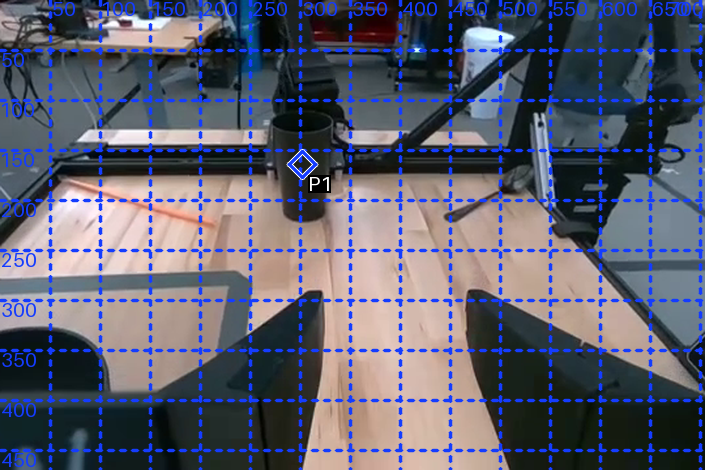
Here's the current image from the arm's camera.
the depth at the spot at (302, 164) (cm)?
53.0 cm, roughly.
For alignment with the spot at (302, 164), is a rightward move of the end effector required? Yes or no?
No.
